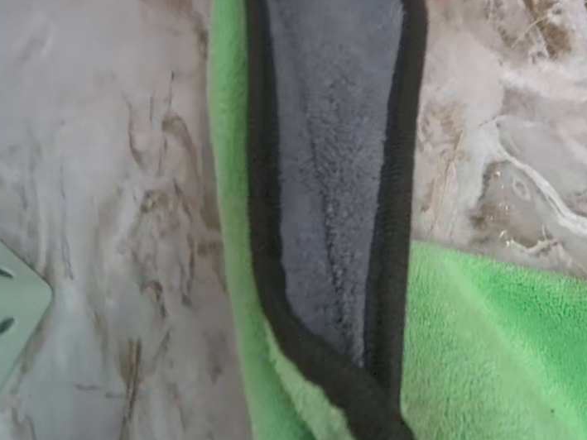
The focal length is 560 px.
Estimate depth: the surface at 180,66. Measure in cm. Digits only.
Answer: 27.5
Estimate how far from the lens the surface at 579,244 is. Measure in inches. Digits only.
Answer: 7.9
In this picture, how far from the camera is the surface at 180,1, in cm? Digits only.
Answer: 27.9
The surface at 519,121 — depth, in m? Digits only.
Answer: 0.212
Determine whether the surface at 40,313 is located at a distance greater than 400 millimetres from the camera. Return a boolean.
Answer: false
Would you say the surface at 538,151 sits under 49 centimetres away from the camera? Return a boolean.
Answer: true
